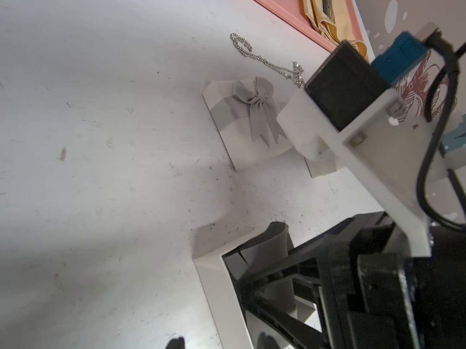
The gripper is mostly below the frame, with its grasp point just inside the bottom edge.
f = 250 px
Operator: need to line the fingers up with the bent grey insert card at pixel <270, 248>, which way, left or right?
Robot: Right
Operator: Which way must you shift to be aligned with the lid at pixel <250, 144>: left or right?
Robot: Right
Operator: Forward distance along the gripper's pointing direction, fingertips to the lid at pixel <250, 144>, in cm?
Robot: 15.3 cm
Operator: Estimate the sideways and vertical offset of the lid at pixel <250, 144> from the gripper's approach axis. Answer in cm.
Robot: 2.6 cm right, 3.6 cm up
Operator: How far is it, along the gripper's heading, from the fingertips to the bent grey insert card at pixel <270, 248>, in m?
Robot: 0.070 m
